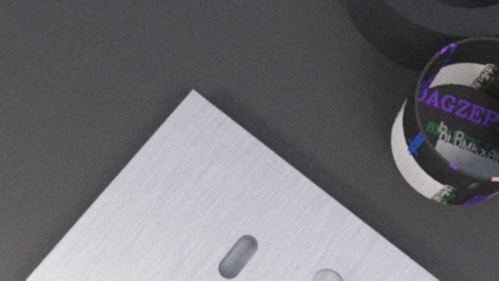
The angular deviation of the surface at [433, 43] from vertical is 0°.
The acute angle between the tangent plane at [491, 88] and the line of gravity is 1°.
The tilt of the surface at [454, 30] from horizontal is 0°.
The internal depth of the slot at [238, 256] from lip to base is 1.6 centimeters.
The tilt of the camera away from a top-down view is 16°.
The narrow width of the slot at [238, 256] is 1.0 centimeters.
